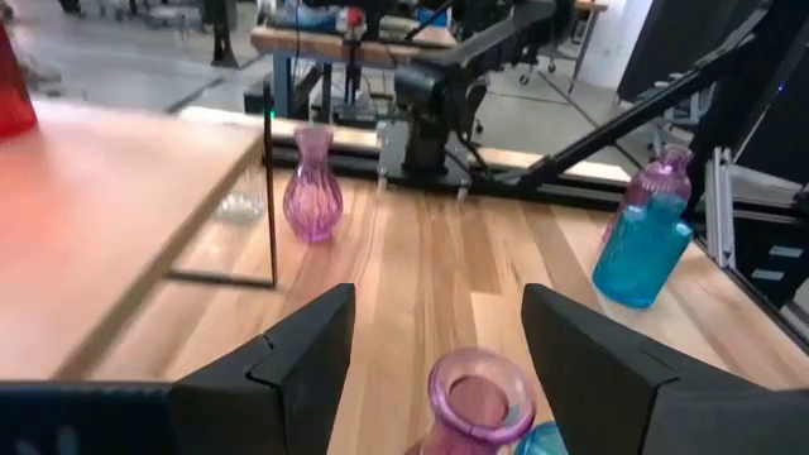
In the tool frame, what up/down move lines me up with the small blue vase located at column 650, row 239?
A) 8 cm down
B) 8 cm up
A)
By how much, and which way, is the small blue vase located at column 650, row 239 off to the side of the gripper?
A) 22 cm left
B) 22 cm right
B)
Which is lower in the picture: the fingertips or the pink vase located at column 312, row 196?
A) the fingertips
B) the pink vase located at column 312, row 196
A)
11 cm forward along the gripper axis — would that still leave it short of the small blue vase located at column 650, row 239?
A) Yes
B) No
A)
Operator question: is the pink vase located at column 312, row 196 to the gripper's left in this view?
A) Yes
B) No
A)
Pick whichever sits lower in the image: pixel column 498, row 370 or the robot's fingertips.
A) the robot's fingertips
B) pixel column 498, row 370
B)
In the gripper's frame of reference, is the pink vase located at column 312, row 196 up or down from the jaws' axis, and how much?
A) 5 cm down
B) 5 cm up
A)
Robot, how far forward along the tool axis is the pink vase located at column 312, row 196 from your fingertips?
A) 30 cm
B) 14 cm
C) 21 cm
A)
